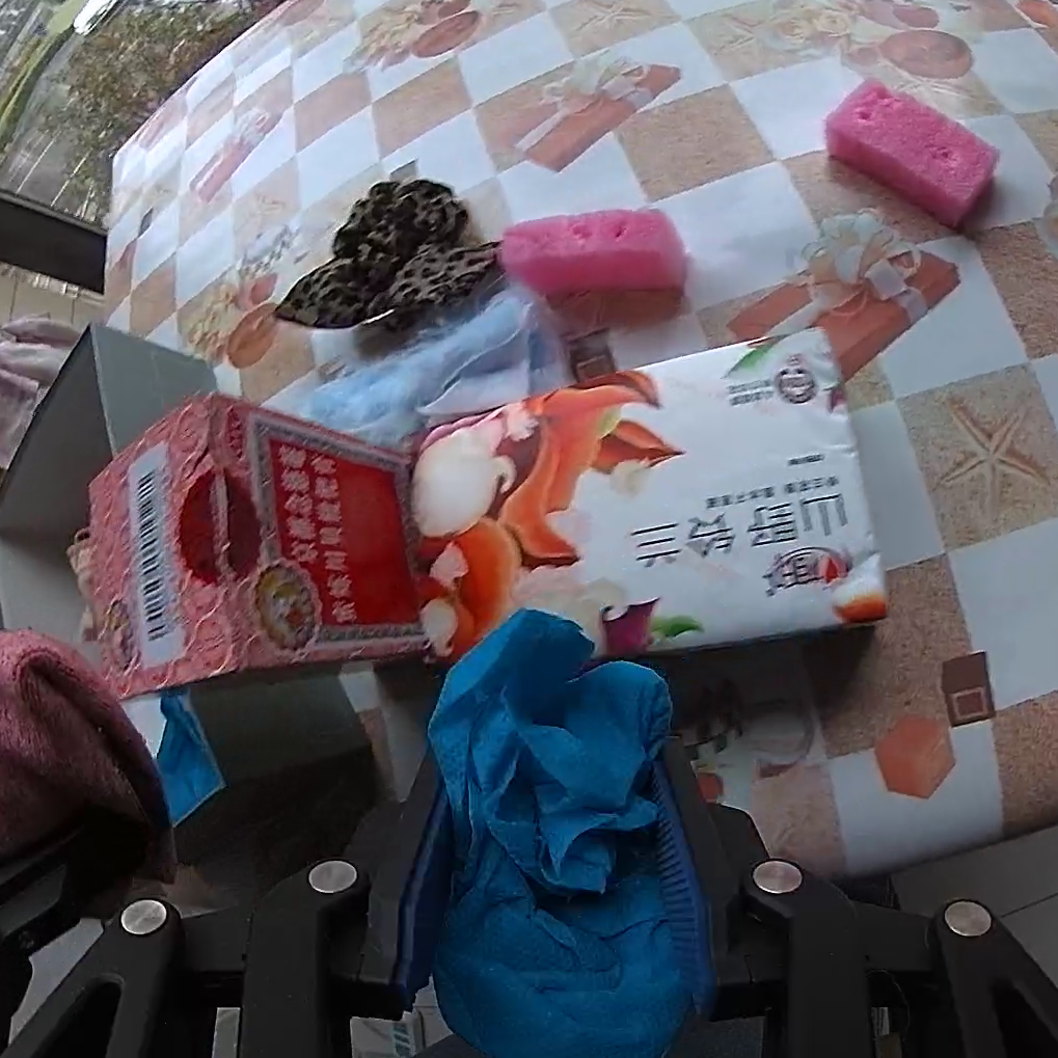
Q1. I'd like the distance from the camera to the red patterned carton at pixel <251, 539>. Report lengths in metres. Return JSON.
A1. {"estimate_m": 0.16}

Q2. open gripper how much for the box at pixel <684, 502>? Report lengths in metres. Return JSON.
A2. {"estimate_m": 0.09}

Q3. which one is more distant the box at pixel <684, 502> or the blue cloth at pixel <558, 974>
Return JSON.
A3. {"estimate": "box"}

